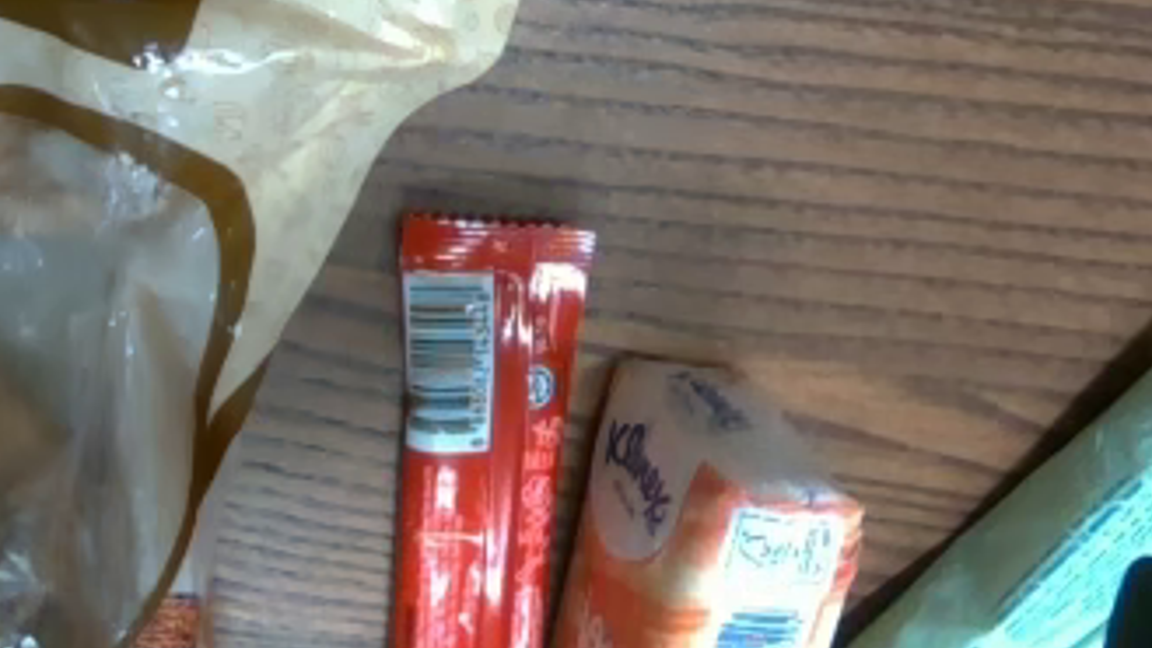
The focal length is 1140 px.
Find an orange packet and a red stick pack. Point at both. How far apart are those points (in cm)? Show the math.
Orange packet: at (705, 600), depth ≈ 17.2 cm
Red stick pack: at (491, 499), depth ≈ 20.5 cm
Gap in the image plane ≈ 3.3 cm
Depth gap = 20.5 - 17.2 = 3.3 cm
Straight-line distance = √(gap in the image plane² + depth gap²) = √(3.3² + 3.3²) = 4.7 cm
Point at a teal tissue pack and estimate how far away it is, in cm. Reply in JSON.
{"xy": [1143, 530], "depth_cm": 22.5}
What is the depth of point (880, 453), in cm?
23.5
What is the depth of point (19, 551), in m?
0.170
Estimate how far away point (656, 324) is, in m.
0.216
